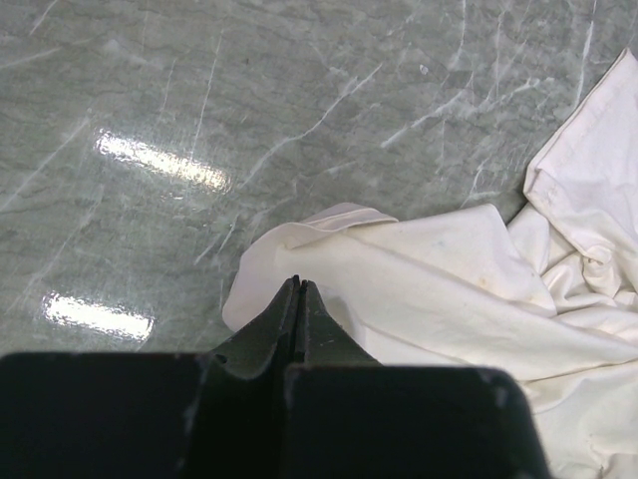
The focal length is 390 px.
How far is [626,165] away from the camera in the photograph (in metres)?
0.345

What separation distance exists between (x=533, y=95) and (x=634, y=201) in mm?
146

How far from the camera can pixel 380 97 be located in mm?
274

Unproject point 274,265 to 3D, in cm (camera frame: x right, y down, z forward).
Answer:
(-2.6, 1.4, 23.6)

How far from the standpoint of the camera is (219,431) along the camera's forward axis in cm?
4.3

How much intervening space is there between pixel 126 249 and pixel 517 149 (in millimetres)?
298

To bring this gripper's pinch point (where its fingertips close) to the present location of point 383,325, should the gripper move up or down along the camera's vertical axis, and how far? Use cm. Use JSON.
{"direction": "down", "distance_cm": 3.8}

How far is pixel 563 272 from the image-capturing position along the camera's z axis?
0.311m

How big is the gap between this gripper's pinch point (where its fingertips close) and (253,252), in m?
0.094

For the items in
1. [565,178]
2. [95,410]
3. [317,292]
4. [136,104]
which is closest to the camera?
[95,410]

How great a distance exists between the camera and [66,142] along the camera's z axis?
0.717 feet

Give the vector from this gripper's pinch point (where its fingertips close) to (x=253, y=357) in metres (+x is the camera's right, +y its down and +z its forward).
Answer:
(-0.007, 0.005, -0.073)

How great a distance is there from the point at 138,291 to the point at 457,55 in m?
0.278

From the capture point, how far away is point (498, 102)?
0.998ft

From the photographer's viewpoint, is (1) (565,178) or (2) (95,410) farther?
(1) (565,178)

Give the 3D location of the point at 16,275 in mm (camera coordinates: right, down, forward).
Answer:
(-168, 19, 215)

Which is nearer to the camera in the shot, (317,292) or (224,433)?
(224,433)

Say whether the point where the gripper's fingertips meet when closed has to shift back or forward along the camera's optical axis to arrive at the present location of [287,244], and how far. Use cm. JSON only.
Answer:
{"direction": "forward", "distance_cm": 8.4}

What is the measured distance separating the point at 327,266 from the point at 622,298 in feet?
0.894

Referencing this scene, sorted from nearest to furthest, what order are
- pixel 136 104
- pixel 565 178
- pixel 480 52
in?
pixel 136 104
pixel 480 52
pixel 565 178

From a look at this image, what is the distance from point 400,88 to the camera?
0.912 ft

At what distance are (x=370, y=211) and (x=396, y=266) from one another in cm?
3.9

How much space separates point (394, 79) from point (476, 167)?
0.304 feet

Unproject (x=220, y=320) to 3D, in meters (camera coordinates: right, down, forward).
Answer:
(-0.062, 0.051, 0.250)

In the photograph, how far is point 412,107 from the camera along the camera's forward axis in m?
0.282

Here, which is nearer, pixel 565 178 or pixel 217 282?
pixel 217 282

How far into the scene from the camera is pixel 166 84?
0.232 m
